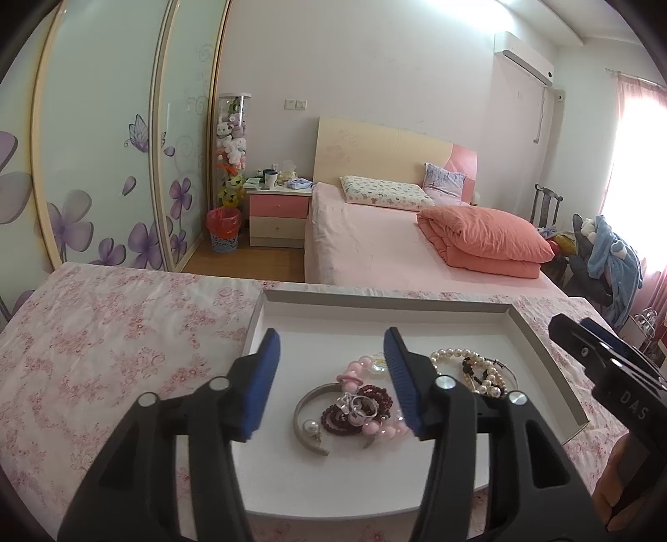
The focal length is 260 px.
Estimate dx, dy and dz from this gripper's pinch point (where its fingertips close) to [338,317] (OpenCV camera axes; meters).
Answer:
(0.007, 0.013, 0.141)

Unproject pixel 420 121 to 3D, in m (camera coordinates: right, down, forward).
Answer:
(0.751, -1.297, 1.844)

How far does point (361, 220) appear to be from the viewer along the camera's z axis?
143.7cm

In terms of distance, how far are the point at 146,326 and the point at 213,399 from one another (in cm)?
23.2

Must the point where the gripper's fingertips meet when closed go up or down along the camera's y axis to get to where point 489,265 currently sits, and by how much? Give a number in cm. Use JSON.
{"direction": "up", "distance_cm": 6.7}

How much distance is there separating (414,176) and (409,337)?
2.057m

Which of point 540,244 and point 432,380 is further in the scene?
point 540,244

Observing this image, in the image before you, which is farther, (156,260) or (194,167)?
(194,167)

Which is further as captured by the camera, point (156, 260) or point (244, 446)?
point (156, 260)

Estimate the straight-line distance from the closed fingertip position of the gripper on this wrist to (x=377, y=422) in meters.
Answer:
0.087

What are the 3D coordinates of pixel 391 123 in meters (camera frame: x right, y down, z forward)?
(0.492, -1.242, 1.849)

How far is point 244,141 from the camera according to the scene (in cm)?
168.2

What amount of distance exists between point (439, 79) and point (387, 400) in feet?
8.098

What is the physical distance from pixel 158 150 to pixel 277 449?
1450 mm

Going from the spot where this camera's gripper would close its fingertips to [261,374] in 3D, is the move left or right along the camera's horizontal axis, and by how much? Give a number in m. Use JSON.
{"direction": "left", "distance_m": 0.025}

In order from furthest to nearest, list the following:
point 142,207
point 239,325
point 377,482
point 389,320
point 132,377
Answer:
point 142,207, point 389,320, point 239,325, point 132,377, point 377,482

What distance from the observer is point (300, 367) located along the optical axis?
0.220 meters

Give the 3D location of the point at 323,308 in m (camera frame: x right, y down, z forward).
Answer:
(-0.010, 0.038, 0.268)

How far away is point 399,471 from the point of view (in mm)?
142

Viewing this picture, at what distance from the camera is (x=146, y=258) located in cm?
111.7

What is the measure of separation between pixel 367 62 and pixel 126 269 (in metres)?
2.187

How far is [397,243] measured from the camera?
48.74 inches

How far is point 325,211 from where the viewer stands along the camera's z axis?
1483mm

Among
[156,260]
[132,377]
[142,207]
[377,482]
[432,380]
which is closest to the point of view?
[432,380]

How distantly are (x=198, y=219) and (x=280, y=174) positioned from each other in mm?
740

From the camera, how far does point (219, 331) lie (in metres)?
0.242

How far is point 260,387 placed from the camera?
80 millimetres
